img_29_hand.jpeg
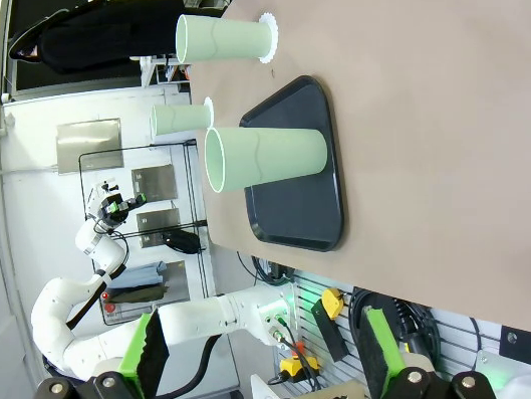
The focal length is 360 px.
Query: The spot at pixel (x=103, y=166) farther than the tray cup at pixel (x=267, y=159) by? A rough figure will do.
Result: by 347 cm
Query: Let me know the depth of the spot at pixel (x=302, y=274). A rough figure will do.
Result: The depth is 93 cm.
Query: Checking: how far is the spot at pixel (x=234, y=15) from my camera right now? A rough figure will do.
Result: Around 75 cm.
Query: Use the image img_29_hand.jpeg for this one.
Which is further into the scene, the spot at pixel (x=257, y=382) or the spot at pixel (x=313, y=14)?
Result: It would be the spot at pixel (x=257, y=382).
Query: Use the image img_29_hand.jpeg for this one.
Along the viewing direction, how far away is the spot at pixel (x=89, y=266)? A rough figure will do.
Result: Close to 385 cm.
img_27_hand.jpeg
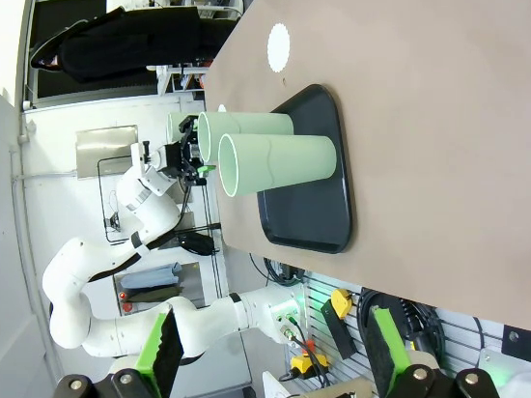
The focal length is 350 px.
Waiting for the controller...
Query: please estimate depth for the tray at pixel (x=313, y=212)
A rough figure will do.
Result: 59 cm.
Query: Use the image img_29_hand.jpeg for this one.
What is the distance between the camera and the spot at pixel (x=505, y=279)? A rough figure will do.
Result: It's roughly 27 cm from the lens.
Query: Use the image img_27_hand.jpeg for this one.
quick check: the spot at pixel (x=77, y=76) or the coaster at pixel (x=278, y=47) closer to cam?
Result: The coaster at pixel (x=278, y=47) is closer to the camera.
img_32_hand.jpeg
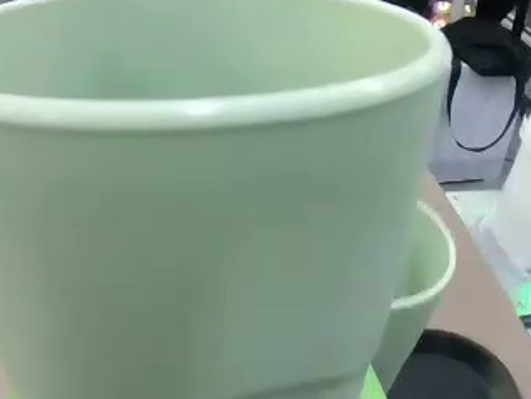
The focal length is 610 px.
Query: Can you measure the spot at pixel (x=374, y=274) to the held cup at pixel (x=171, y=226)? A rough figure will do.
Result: About 3 cm, straight-line.
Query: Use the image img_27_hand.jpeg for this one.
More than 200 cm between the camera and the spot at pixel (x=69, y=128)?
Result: yep
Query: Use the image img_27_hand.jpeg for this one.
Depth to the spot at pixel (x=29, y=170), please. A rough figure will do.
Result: Around 360 cm.
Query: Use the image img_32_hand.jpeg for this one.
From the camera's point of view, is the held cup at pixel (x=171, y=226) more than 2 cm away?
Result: yep
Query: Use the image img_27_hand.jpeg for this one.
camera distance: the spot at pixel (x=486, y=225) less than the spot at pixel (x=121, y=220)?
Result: yep
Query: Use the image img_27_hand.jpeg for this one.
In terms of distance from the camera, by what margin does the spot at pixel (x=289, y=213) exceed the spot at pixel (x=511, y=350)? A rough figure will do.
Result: Around 31 cm, I think.
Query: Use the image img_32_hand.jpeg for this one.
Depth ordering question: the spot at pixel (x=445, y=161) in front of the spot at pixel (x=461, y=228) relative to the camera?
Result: nope
